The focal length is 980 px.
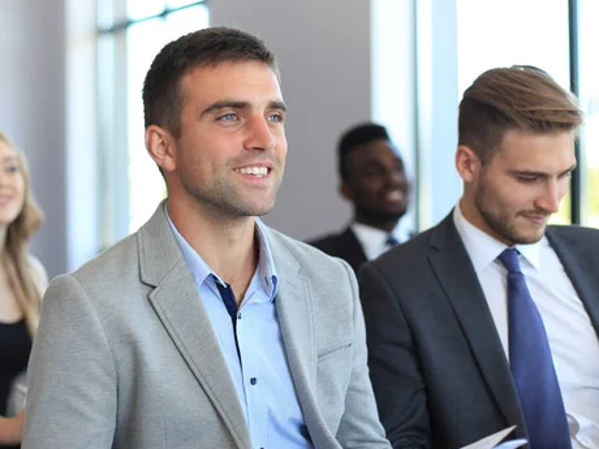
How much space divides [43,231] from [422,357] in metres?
5.67

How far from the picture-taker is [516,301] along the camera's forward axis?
242cm

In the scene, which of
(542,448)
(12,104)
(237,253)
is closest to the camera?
(237,253)

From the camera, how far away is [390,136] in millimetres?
4455

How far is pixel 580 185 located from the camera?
435 centimetres

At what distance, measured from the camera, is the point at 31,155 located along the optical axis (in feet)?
24.3

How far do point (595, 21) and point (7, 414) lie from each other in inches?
117

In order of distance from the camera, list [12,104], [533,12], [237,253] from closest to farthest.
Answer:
1. [237,253]
2. [533,12]
3. [12,104]

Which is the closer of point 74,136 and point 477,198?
point 477,198

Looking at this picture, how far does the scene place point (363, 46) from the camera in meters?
4.92

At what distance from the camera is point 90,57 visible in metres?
7.65

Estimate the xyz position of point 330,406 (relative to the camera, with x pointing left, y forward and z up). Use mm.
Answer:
(-60, 1925, -358)

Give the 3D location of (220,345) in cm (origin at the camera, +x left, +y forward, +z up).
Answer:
(15, 182, -23)

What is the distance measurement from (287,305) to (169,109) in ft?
1.49

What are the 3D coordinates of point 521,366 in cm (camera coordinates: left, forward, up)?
(-53, 235, -34)

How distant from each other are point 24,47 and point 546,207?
5.87 m

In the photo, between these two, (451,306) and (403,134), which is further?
(403,134)

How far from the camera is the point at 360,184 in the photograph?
4267 millimetres

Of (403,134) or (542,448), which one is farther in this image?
(403,134)

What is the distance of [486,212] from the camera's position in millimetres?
2466

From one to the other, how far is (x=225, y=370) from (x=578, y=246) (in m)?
1.24

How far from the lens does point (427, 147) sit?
5.06 metres

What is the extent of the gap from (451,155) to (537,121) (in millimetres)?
2625
